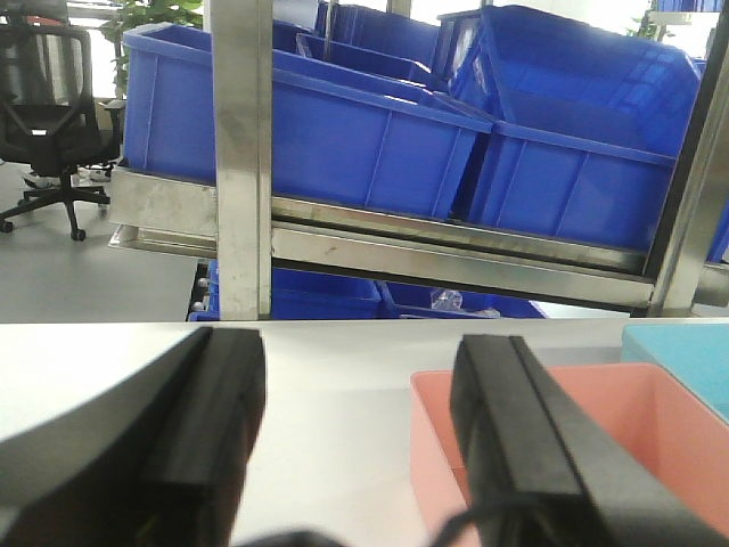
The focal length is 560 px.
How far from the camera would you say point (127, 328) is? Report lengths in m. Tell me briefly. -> Point (127, 328) lies at roughly 0.671 m from the camera.
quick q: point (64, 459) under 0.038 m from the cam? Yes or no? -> no
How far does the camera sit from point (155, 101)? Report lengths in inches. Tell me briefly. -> From the lens, point (155, 101) is about 26.3 in away.
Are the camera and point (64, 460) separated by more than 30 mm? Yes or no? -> yes
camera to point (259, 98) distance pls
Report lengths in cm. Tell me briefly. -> Relative to the camera, point (259, 98) sits at a depth of 61.4 cm.
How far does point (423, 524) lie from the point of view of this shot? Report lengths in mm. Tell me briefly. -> From where the picture was taken, point (423, 524) is about 456 mm away.
